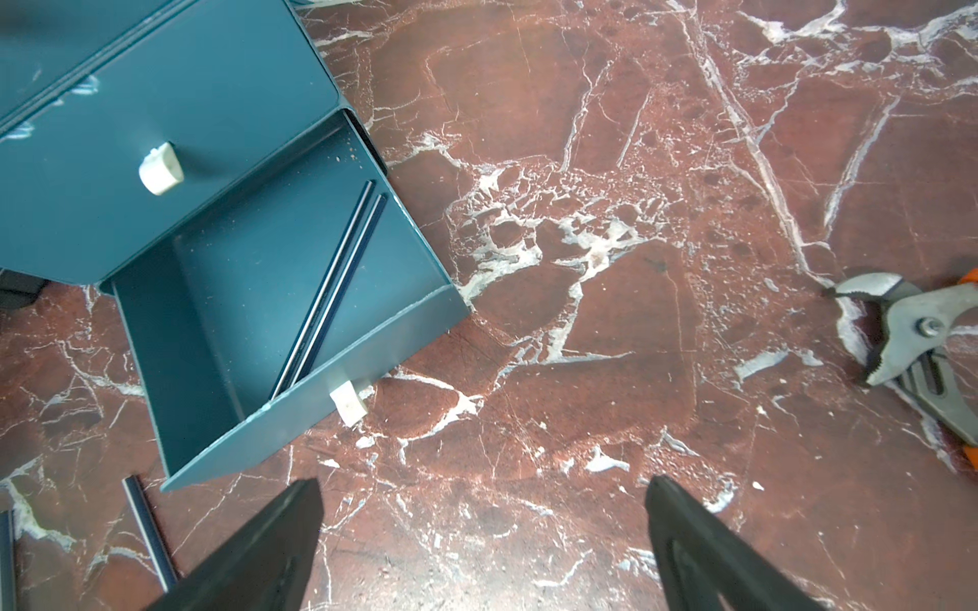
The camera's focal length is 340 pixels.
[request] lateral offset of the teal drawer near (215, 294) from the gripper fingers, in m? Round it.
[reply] 0.21 left
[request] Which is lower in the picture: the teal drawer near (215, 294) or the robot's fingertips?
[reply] the robot's fingertips
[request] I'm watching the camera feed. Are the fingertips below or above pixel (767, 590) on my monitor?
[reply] above
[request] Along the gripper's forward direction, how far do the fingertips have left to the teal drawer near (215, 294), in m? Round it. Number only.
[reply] 0.19
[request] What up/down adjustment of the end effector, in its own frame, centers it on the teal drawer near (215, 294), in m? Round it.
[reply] 0.03 down
